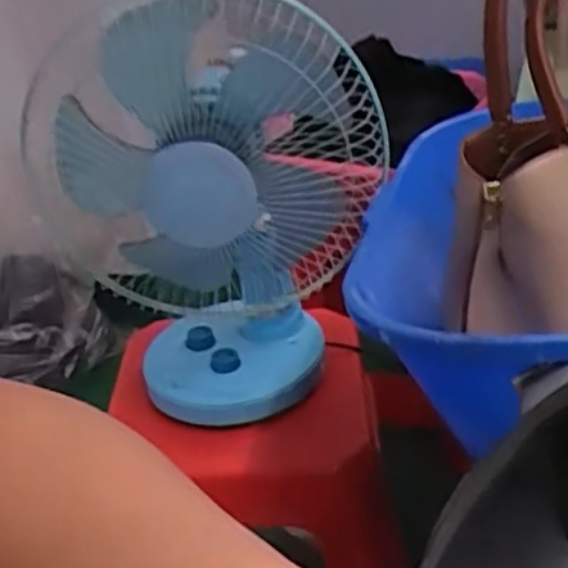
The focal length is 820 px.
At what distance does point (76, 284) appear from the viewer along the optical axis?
1.714 meters

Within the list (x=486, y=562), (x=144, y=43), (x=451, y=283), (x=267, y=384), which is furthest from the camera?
(x=267, y=384)

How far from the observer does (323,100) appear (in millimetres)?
677

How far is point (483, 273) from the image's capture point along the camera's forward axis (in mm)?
625

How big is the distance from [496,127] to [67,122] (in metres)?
0.373

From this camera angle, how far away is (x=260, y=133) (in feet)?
2.350

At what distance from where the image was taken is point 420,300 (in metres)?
0.787

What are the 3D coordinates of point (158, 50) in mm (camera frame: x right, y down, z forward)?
(-112, -208, 740)

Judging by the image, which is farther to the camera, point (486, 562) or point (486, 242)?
point (486, 242)

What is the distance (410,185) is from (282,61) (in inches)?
8.17

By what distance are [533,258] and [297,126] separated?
0.234 m

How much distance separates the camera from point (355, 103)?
27.33 inches

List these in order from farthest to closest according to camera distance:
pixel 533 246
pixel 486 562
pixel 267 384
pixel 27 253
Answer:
pixel 27 253
pixel 267 384
pixel 533 246
pixel 486 562

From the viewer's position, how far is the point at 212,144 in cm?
69.5

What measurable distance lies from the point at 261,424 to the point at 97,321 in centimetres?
96.5

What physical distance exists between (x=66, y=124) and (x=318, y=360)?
38.8 centimetres

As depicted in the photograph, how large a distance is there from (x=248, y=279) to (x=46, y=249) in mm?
968

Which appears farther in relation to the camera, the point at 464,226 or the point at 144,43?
the point at 144,43

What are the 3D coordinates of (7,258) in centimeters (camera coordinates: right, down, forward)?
(-58.6, -5.3, 171.9)

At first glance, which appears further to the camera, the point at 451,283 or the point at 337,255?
the point at 337,255

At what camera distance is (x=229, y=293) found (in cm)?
83.3

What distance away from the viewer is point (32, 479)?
30.2cm

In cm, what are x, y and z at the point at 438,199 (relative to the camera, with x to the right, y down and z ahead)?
(15.6, -8.5, 84.5)
